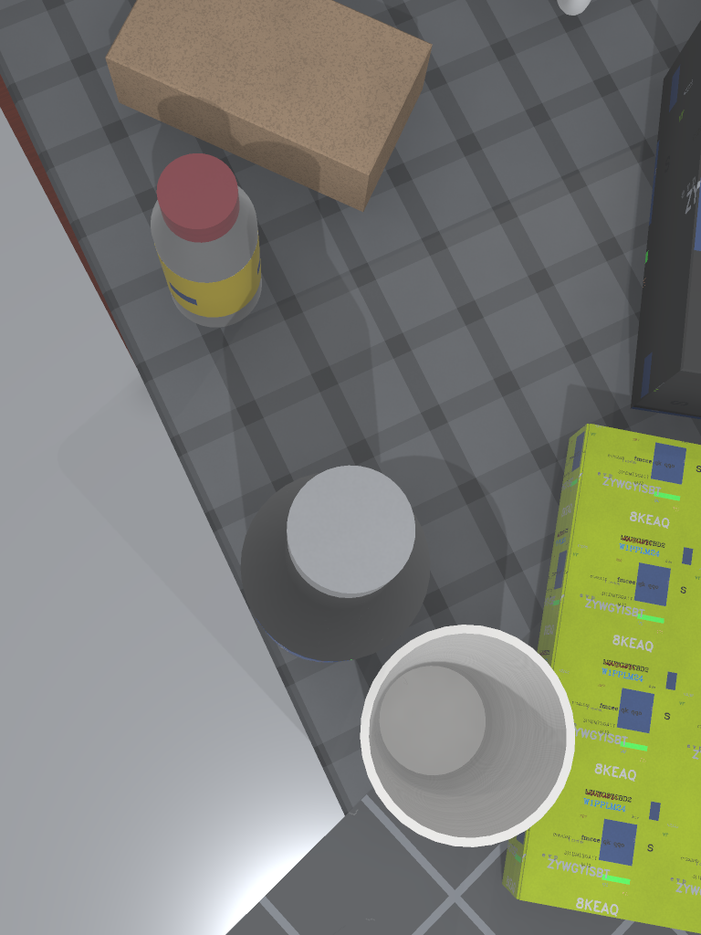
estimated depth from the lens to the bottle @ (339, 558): 10.0 in
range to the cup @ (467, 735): 18.5 in
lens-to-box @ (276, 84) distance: 18.9 in
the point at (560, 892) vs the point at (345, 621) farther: The point at (560, 892)
